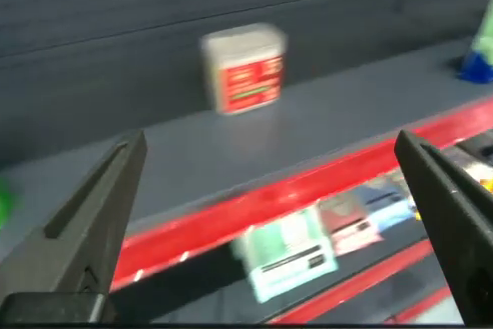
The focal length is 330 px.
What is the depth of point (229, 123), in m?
0.41
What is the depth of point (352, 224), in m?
0.75
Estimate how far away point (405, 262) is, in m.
0.75
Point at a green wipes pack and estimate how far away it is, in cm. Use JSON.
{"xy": [282, 249], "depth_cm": 66.8}
